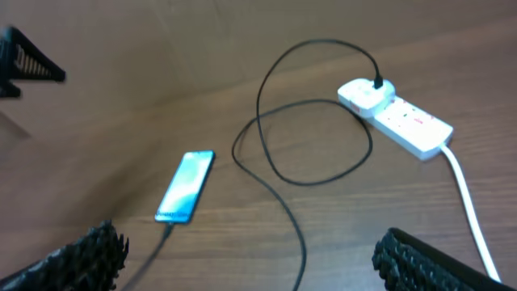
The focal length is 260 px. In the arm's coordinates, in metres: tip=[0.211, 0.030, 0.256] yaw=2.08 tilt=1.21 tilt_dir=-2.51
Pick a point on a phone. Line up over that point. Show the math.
Phone: at (178, 203)
Where the gripper would land: below the image
Gap right in the image ≈ -0.234 m
Gap up in the image ≈ 0.210 m
Image right, in the arm's axes = (cos(yaw), sin(yaw)) = (cos(2.08), sin(2.08)) = (-0.487, 0.873)
Image up, in the arm's axes = (-sin(yaw), cos(yaw)) = (-0.873, -0.487)
Move = gap right × image right + gap up × image up = -0.234 × (-0.487, 0.873) + 0.210 × (-0.873, -0.487) = (-0.069, -0.307) m
Target = tip + move = (0.211, 0.030) + (-0.069, -0.307) = (0.142, -0.277) m
Distance to move = √((-0.069)² + (-0.307)²) = 0.315 m
Already lined up (within 0.02 m)? 0.315 ≥ 0.02, so no
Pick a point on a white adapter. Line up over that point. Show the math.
White adapter: at (421, 132)
Where the gripper would land: below the image
Gap right in the image ≈ 0.179 m
Gap up in the image ≈ 0.240 m
Image right, in the arm's axes = (cos(yaw), sin(yaw)) = (cos(2.08), sin(2.08)) = (-0.487, 0.873)
Image up, in the arm's axes = (-sin(yaw), cos(yaw)) = (-0.873, -0.487)
Move = gap right × image right + gap up × image up = 0.179 × (-0.487, 0.873) + 0.240 × (-0.873, -0.487) = (-0.297, 0.039) m
Target = tip + move = (0.211, 0.030) + (-0.297, 0.039) = (-0.086, 0.069) m
Distance to move = √((-0.297)² + 0.039²) = 0.300 m
Already lined up (within 0.02 m)? 0.300 ≥ 0.02, so no
